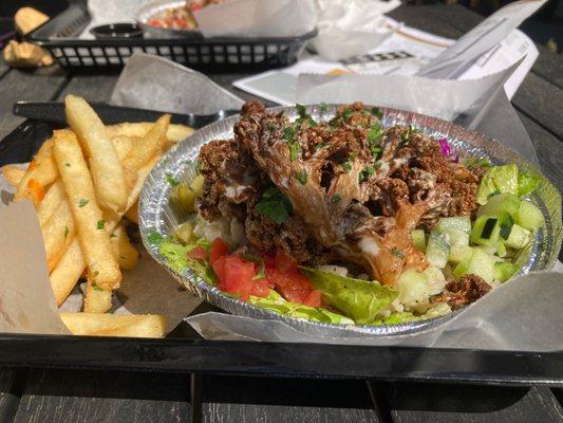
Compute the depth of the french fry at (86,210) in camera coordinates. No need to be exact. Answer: 0.32 m
